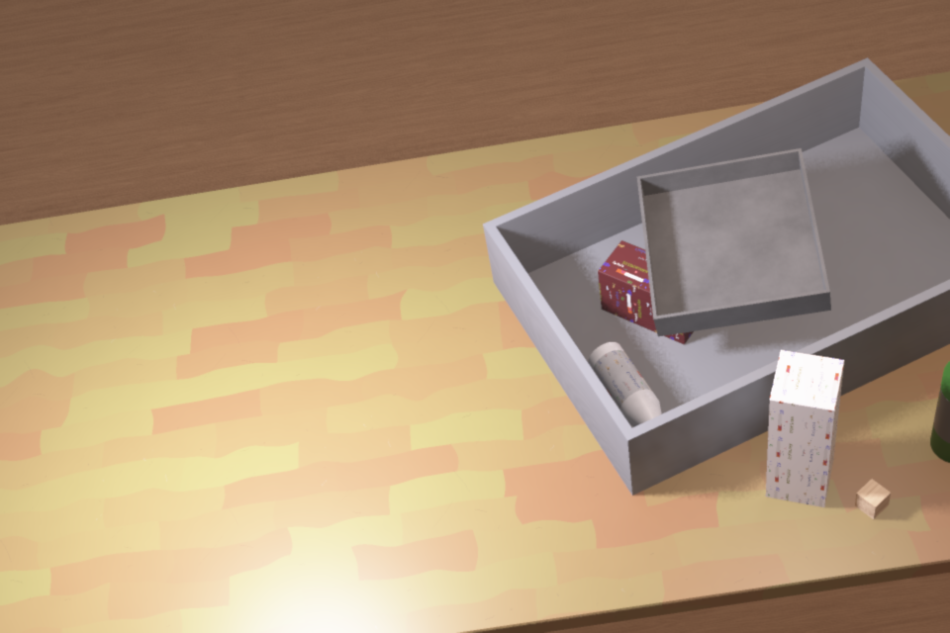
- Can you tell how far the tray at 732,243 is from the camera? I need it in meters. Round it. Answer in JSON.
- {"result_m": 1.9}
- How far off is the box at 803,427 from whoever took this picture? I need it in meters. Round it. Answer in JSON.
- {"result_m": 1.6}
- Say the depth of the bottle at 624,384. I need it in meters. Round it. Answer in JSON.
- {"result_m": 1.8}
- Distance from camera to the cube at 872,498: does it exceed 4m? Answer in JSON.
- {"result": false}
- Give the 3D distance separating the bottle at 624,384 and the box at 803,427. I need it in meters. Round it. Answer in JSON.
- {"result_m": 0.3}
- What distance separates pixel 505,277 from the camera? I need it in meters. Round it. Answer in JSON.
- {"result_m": 2.0}
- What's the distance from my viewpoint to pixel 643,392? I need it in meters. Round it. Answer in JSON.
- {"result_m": 1.8}
